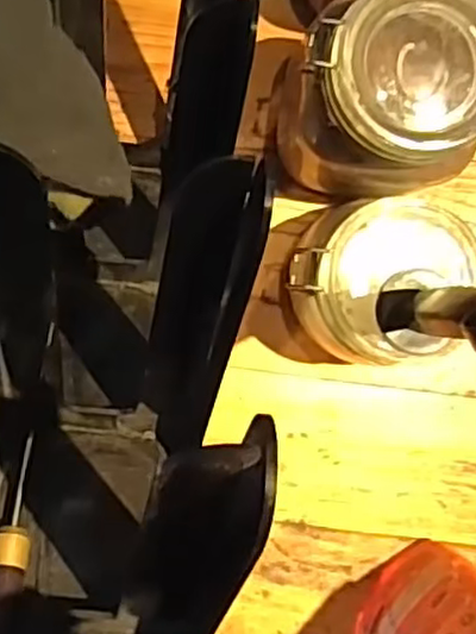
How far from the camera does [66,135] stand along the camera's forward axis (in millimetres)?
305

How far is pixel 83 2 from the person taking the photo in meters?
0.41

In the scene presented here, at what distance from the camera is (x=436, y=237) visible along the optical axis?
0.44 m

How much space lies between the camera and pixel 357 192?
524mm

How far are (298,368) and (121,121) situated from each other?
208 mm

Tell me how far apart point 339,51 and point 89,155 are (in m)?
0.15

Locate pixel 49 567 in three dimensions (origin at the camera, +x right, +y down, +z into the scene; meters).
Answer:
(-0.089, 0.117, 0.365)

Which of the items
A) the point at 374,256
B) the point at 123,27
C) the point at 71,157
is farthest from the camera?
the point at 123,27

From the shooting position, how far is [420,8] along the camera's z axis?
0.39 m

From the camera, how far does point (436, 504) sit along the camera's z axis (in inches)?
21.92

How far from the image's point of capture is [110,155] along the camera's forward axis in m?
0.33

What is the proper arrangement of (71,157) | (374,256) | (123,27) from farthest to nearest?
1. (123,27)
2. (374,256)
3. (71,157)

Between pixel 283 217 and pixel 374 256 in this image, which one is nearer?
pixel 374 256

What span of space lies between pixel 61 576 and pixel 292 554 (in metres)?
0.22

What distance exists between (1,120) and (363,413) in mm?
344

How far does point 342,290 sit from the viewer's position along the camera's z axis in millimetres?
440

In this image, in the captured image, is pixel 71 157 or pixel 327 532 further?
pixel 327 532

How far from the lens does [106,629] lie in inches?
13.95

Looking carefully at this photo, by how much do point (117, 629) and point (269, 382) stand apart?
22.0cm

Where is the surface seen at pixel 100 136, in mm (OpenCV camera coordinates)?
(-58, -77, 323)

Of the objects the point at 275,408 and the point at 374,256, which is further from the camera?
the point at 275,408

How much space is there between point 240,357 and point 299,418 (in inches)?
2.28

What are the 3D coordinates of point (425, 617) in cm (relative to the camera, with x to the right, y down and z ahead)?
(11.0, 17.9, 48.5)
